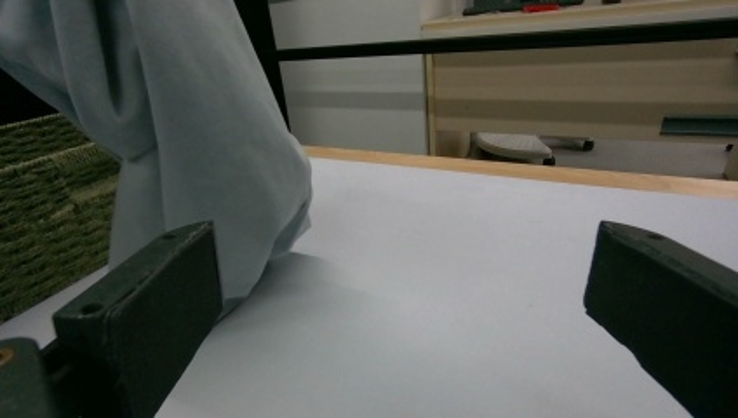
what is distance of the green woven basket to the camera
~0.345 m.
